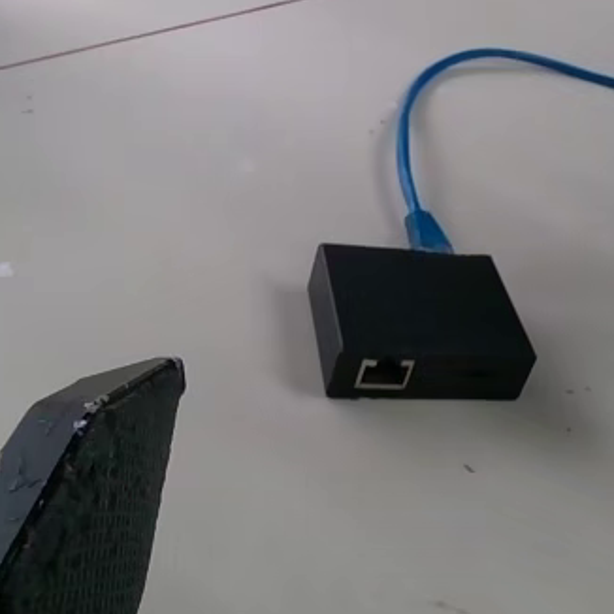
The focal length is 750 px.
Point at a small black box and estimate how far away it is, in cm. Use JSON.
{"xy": [413, 323], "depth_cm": 17.7}
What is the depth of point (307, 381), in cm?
17.5
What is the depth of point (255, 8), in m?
0.32
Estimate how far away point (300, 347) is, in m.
0.18
